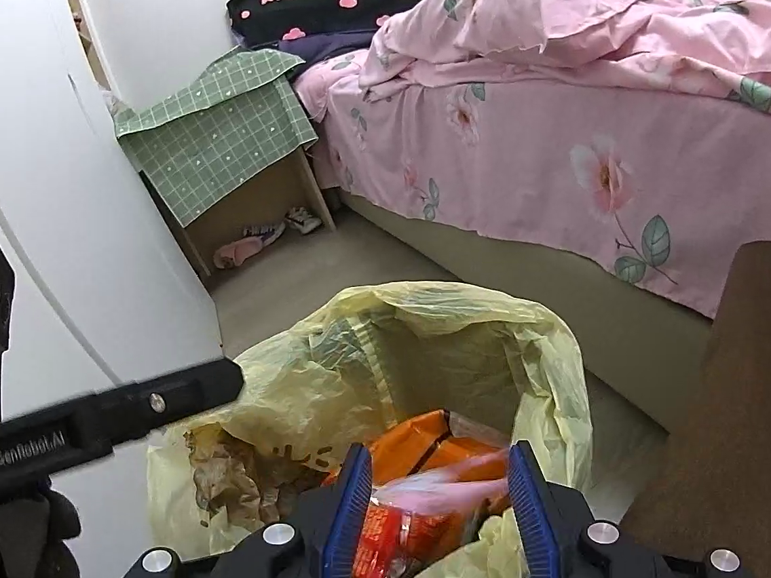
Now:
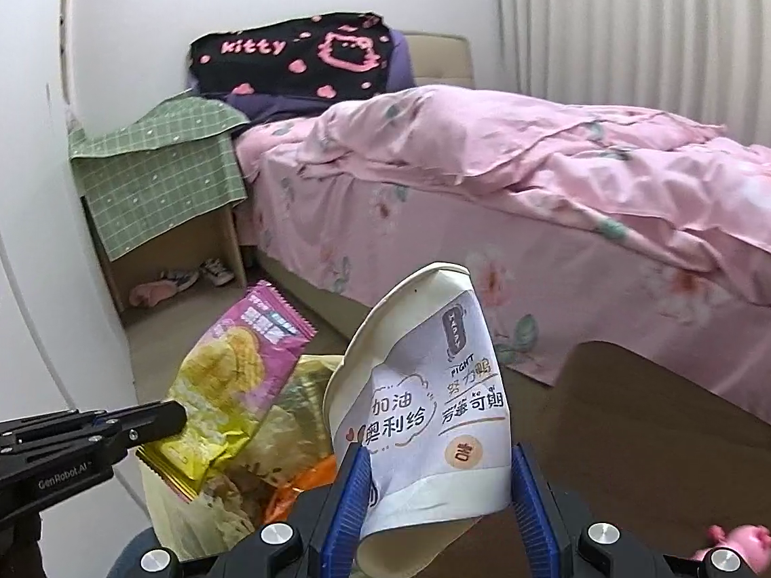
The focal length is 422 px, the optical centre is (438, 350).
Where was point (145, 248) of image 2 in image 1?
[219, 208]
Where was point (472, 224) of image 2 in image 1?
[569, 110]
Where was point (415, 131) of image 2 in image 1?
[478, 13]
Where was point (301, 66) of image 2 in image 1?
[352, 0]
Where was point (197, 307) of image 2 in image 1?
[285, 259]
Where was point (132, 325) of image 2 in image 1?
[218, 287]
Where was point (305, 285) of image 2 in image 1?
[393, 217]
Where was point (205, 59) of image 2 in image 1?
[245, 14]
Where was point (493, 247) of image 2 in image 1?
[602, 136]
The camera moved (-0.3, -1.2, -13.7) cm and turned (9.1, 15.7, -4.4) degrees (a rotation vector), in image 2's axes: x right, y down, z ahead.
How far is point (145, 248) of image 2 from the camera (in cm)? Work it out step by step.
In image 1: (219, 208)
Lens distortion: too large to triangulate
Depth by eye ≈ 149.1 cm
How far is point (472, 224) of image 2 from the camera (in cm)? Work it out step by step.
In image 1: (569, 110)
Lens distortion: too large to triangulate
Depth by eye ≈ 64.9 cm
